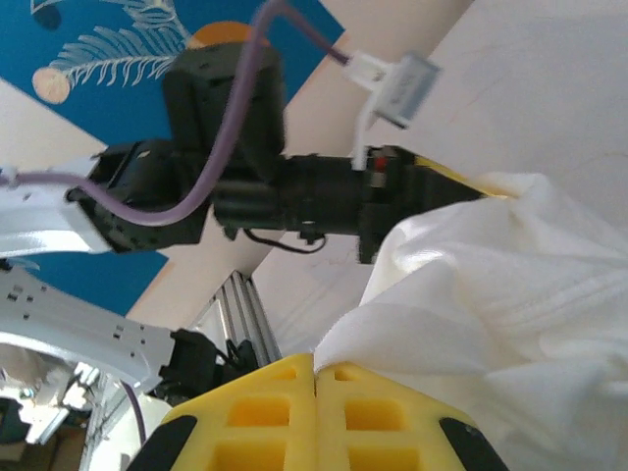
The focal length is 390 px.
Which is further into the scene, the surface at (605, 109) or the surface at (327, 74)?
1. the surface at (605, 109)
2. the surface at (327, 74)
2
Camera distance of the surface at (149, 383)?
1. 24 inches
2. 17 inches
2
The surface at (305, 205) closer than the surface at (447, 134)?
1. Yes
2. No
1
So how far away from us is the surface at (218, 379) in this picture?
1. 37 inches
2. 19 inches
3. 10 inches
2
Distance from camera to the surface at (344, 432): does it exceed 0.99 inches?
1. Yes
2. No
1
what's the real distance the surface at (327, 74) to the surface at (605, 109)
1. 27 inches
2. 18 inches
2
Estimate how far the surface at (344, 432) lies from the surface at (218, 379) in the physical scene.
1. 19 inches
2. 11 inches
1
